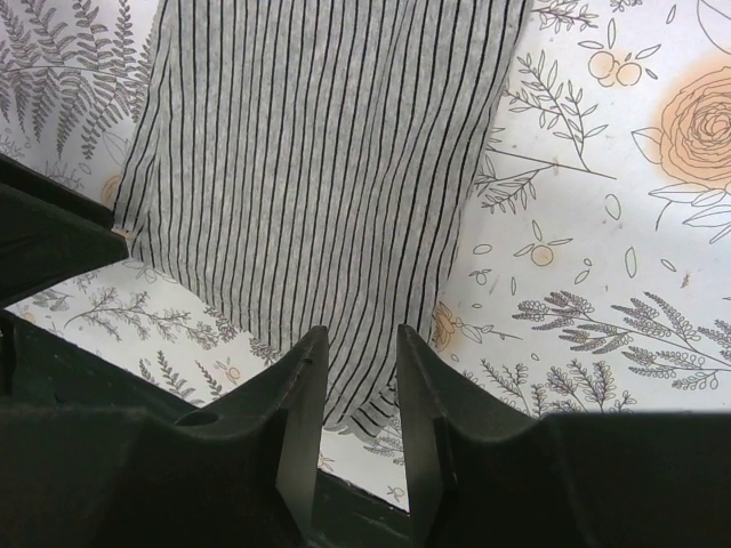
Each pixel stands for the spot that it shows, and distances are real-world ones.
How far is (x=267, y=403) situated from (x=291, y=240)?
15.7cm

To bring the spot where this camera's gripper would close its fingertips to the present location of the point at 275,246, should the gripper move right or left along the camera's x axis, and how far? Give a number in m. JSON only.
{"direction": "left", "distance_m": 0.046}

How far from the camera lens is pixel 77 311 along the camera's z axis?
30.4 centimetres

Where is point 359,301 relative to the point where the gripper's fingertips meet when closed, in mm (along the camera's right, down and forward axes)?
(-2, -8, 73)

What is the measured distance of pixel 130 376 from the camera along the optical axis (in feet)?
1.005

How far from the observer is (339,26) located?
0.640 ft

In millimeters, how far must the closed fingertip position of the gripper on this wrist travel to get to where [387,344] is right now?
81

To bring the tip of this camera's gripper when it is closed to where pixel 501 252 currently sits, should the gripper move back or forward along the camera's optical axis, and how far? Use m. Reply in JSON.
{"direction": "forward", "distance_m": 0.051}

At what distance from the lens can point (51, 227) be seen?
0.646 ft

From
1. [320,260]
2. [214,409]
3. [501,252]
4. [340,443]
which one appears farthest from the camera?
[340,443]

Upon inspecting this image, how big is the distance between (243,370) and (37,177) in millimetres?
146

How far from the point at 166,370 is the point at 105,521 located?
0.945 ft

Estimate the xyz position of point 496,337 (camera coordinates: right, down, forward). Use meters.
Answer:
(0.062, 0.028, 0.213)

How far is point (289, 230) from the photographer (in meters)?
0.232

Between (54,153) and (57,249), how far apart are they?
0.342ft

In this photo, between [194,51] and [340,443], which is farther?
[340,443]

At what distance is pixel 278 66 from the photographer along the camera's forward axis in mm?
208

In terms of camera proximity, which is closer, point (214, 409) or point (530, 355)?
point (214, 409)

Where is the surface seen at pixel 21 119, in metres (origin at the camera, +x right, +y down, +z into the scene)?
(-0.211, -0.098, 0.271)

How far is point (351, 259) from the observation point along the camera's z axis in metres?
0.222

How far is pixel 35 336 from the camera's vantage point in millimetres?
330

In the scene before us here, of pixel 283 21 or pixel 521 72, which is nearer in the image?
pixel 521 72

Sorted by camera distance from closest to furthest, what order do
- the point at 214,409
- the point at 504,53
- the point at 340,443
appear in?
the point at 214,409, the point at 504,53, the point at 340,443

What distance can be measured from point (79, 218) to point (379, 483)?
0.696 ft

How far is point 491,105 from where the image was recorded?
0.606 ft

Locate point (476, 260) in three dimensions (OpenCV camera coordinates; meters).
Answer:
(0.051, -0.008, 0.205)

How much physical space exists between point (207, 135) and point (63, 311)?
179 mm
